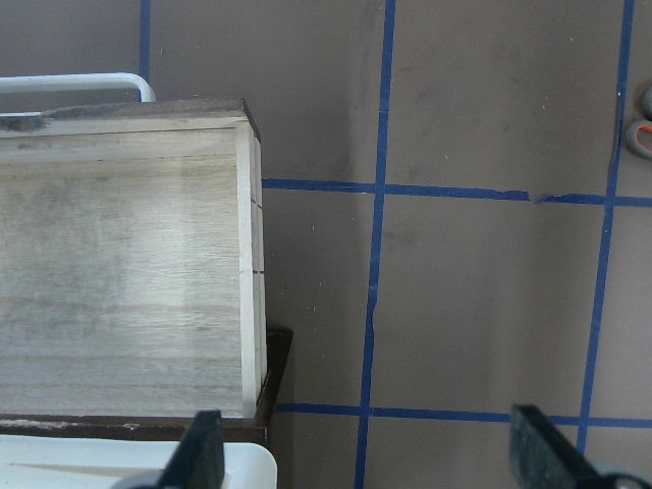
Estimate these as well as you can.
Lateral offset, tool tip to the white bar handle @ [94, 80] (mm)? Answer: 188 millimetres to the left.
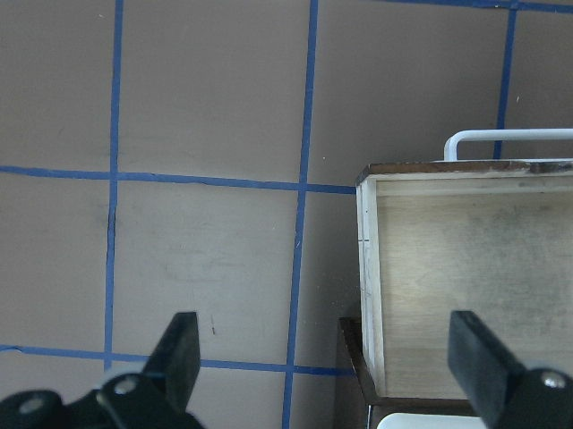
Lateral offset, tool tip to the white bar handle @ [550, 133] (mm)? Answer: 224 millimetres to the right.
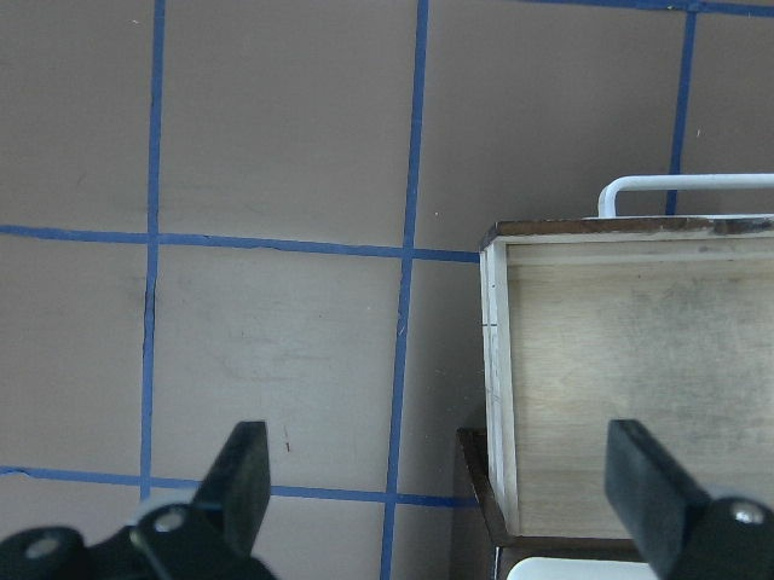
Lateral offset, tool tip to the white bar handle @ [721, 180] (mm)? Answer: 209 millimetres to the right.
